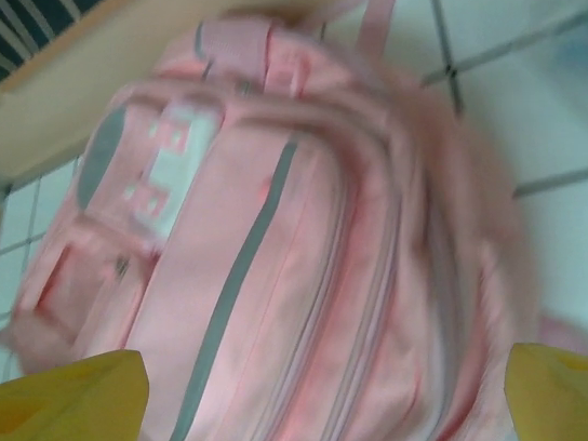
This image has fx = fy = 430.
The range from the camera to pixel (17, 224) is 65.5 centimeters.
The camera sees pixel (295, 427) at a depth of 23.2 centimeters.
The z-distance from the camera to pixel (239, 401) is 23.7 centimeters.
Pixel (266, 325) sits 23.8 centimeters from the camera.
Relative to the camera, pixel (303, 414) sits at a depth of 23.0 centimeters.
